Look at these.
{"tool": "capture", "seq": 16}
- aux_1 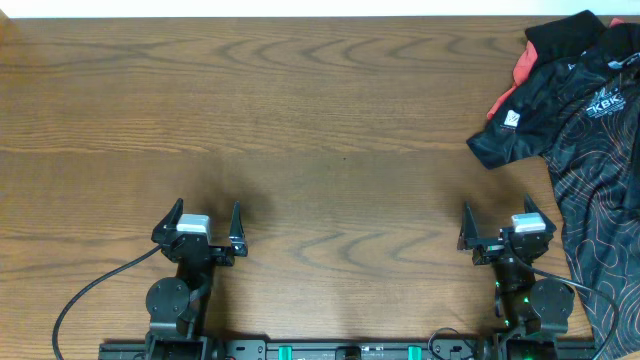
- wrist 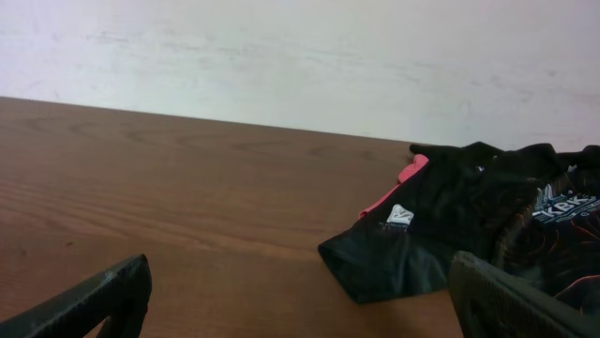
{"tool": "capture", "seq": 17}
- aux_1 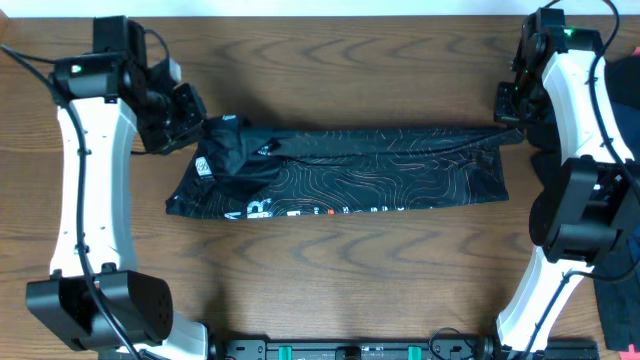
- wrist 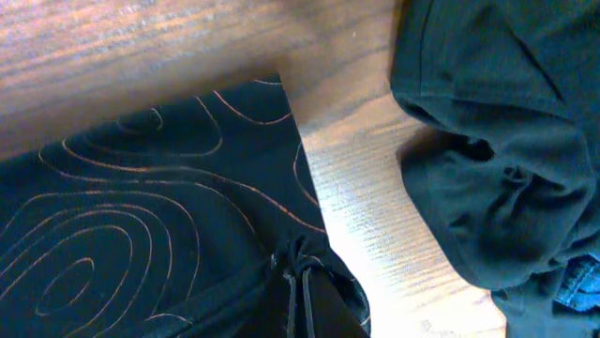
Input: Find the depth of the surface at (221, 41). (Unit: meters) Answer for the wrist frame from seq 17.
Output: Approx. 0.162 meters
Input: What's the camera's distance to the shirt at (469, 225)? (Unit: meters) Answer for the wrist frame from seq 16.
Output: Approx. 0.362 meters
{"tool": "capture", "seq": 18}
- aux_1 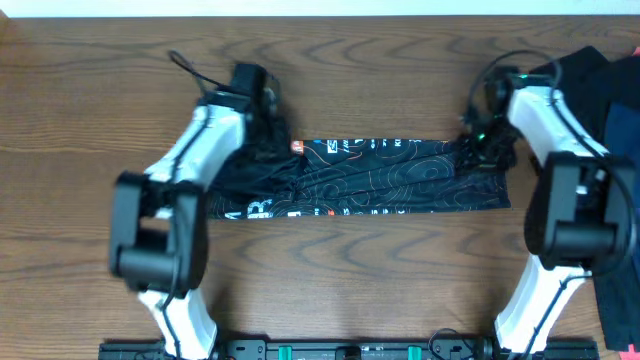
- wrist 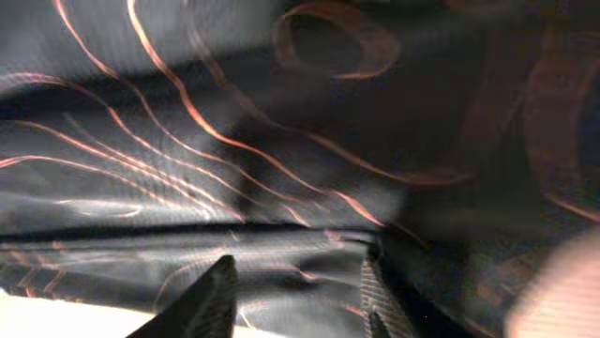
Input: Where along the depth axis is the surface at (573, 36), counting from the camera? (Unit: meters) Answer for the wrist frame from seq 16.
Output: Approx. 0.493 meters
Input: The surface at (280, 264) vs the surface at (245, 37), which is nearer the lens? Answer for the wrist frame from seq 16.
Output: The surface at (280, 264)
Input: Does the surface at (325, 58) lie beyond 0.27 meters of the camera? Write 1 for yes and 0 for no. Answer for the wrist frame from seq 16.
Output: 1
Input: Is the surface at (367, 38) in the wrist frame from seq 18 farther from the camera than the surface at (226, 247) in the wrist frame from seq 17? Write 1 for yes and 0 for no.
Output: 0
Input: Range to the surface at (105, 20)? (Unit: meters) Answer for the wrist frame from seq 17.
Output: Approx. 0.152 meters
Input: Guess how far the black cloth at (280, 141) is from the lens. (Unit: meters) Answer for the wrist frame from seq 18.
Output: Approx. 0.094 meters
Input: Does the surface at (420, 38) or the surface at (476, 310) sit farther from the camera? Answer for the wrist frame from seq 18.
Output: The surface at (476, 310)
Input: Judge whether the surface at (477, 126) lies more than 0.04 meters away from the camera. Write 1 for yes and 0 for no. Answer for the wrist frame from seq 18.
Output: 1
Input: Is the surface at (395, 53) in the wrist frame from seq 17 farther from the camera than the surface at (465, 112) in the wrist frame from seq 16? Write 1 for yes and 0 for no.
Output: 0
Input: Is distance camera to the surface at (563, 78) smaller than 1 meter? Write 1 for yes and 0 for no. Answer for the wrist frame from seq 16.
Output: 1
